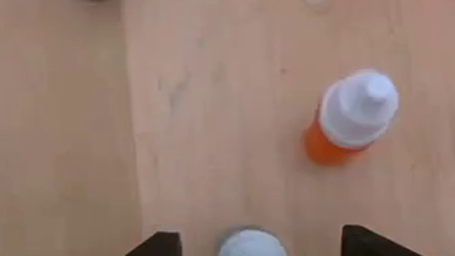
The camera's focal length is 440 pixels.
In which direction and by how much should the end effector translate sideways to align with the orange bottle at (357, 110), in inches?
right 0.8
